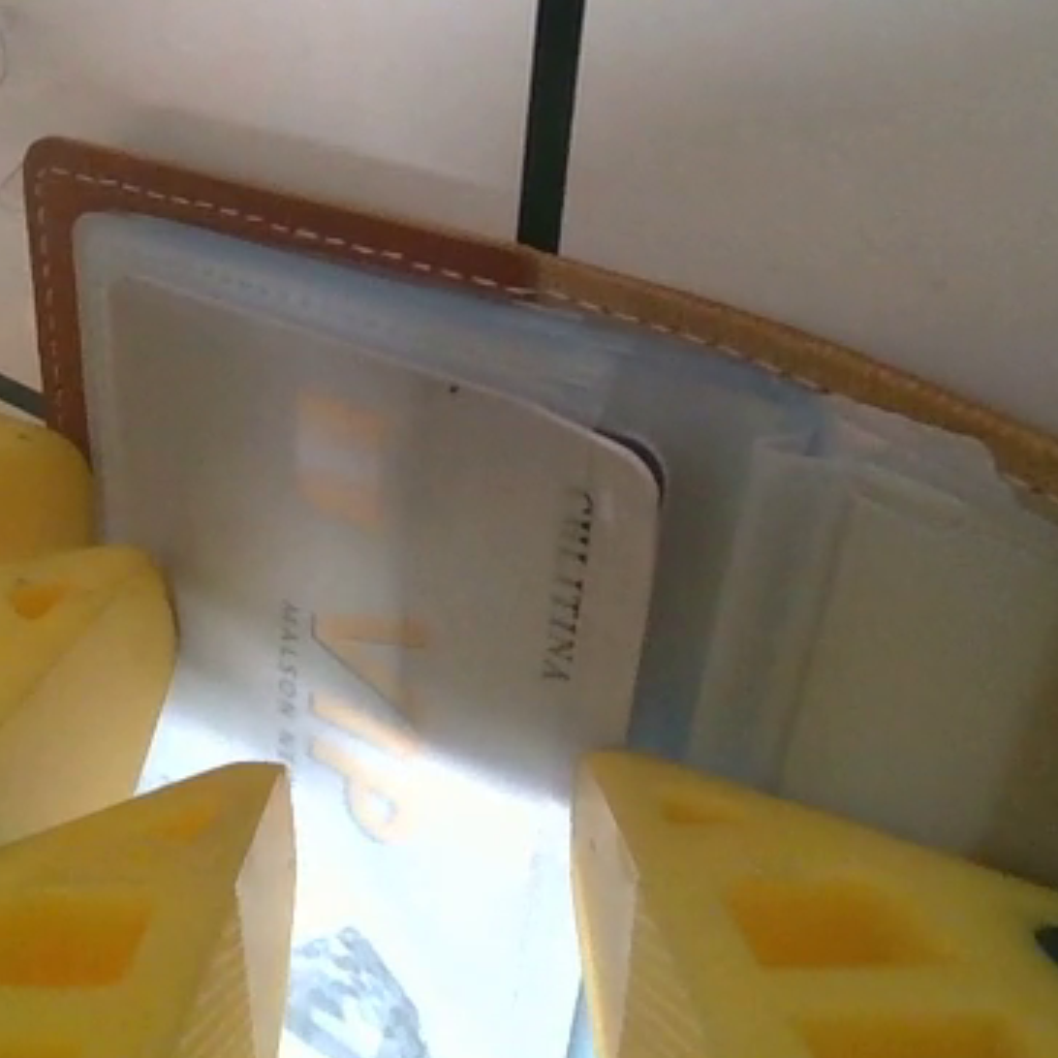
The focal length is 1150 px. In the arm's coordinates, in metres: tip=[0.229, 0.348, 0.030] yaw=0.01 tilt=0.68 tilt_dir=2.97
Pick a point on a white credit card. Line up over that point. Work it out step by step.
White credit card: at (402, 556)
Where the gripper would land: (471, 781)
Gap right in the picture ≈ -0.007 m
Gap up in the picture ≈ 0.020 m
Picture right, in the arm's axes = (cos(yaw), sin(yaw)) = (cos(0.01), sin(0.01)) = (1.000, 0.010)
Picture up, in the arm's axes = (-sin(yaw), cos(yaw)) = (-0.010, 1.000)
Move = gap right * picture right + gap up * picture up = -0.007 * (1.000, 0.010) + 0.020 * (-0.010, 1.000) = (-0.007, 0.020) m
New position = tip + move = (0.229, 0.348) + (-0.007, 0.020) = (0.222, 0.368) m
Length of the move = sqrt((-0.007)^2 + 0.020^2) = 0.021 m
Already lined up (within 0.02 m)? 0.021 >= 0.02, so no
